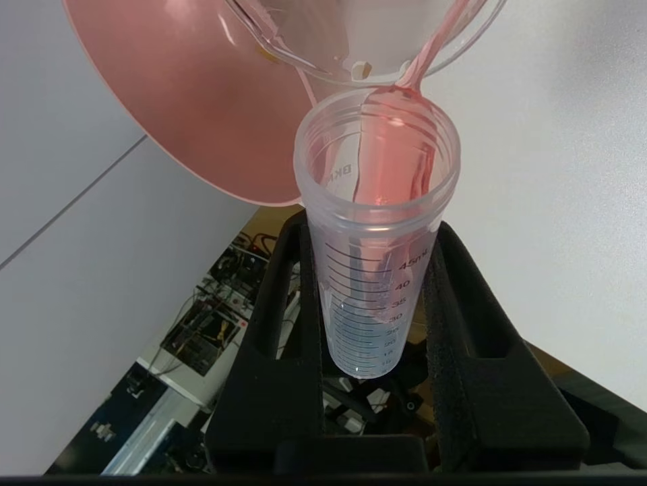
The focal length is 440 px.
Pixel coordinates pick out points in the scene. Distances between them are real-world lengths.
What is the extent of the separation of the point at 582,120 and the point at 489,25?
6.2cm

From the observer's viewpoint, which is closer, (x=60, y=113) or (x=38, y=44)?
(x=38, y=44)

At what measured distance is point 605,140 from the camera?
0.644 feet

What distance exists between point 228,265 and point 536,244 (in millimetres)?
2509

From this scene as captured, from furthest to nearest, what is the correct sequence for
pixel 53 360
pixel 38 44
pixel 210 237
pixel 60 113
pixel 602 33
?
pixel 210 237 > pixel 53 360 > pixel 60 113 > pixel 38 44 > pixel 602 33

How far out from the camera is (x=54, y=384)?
19.60 inches

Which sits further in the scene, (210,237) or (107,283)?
(210,237)

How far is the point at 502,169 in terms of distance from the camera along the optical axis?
241 millimetres

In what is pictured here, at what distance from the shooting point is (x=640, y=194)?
0.680 ft

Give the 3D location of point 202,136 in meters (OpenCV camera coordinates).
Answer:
(-0.076, -0.067, 0.273)

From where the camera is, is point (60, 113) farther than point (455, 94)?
Yes

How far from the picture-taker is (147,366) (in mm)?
2396

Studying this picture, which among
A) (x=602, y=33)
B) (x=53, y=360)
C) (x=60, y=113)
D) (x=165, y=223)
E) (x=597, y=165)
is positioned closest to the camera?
(x=602, y=33)

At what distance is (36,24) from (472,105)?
0.870ft

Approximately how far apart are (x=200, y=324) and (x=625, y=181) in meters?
2.52

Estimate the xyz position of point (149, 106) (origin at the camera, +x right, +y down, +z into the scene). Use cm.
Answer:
(-10.4, -8.1, 26.0)

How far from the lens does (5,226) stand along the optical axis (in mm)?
326

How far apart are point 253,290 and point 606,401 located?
1.81 m

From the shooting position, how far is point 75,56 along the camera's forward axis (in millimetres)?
303

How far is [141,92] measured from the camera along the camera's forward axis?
0.838 ft

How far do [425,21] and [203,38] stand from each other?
13.2cm

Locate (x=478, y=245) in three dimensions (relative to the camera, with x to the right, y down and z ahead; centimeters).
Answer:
(10.9, 0.2, 30.4)

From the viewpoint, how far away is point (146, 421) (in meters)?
2.57
